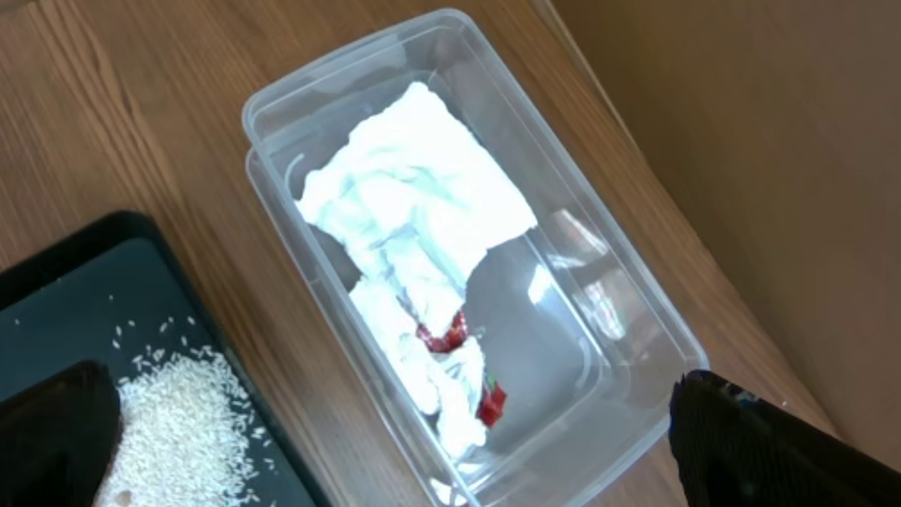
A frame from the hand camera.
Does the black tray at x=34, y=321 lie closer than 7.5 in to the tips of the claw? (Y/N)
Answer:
N.
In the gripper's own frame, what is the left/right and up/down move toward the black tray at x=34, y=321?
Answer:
9.8 in to the left and 7.2 in down.
